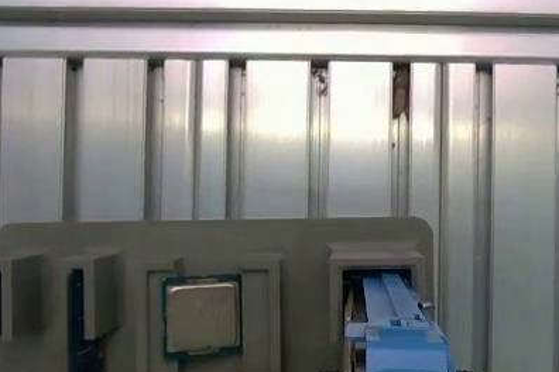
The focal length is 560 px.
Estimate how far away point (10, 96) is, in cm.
27.3
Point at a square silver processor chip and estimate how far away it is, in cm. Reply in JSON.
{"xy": [201, 307], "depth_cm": 25.3}
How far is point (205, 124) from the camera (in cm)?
27.4
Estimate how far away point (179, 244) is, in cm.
26.2
